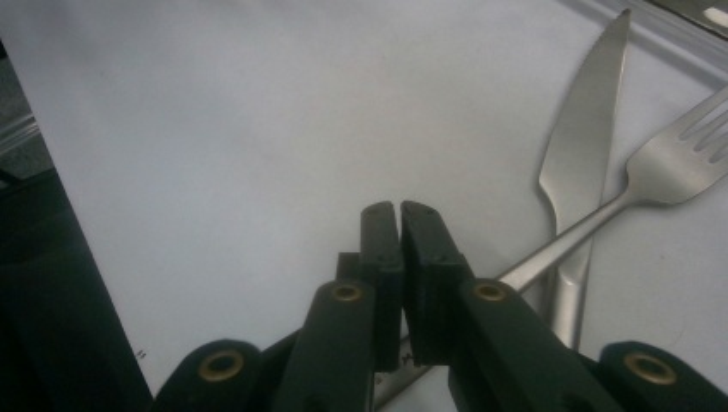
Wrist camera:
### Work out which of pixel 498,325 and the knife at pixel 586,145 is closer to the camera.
That would be pixel 498,325.

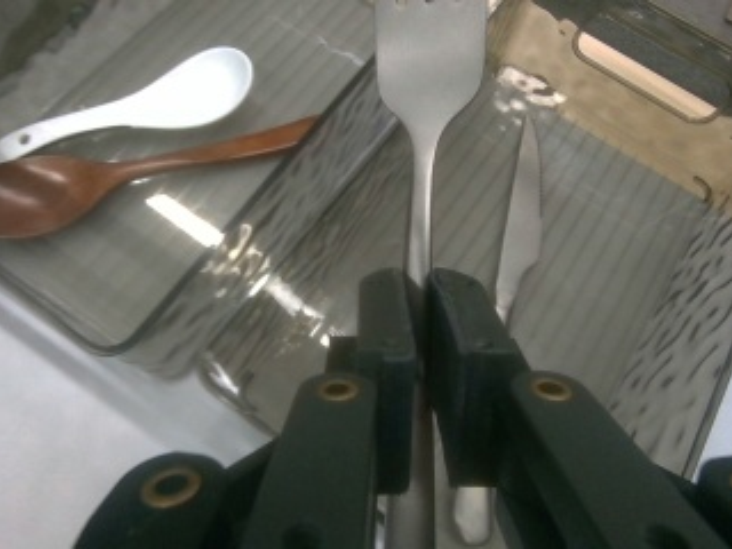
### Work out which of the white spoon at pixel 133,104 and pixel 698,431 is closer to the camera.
That would be pixel 698,431.

